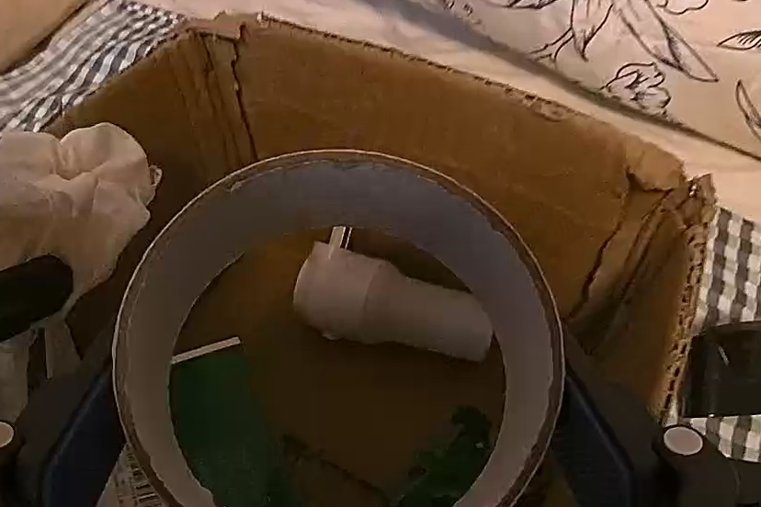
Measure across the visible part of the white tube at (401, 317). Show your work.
Physical size ≈ 9.7 cm
Endpoints: (302, 264), (482, 360)
Apparent size = √((482 − 302)² + (360 − 264)²) = 204 px
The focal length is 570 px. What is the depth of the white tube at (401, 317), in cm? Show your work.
Depth = focal length × physical size / apparent size = 570 × 9.7 / 204 = 27.1 cm
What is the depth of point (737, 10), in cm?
30.4
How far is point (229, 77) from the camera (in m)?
0.262
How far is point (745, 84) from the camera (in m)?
0.315
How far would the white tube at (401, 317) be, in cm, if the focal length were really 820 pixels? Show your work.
Depth = focal length × physical size / apparent size = 820 × 9.7 / 204 = 39.0 cm
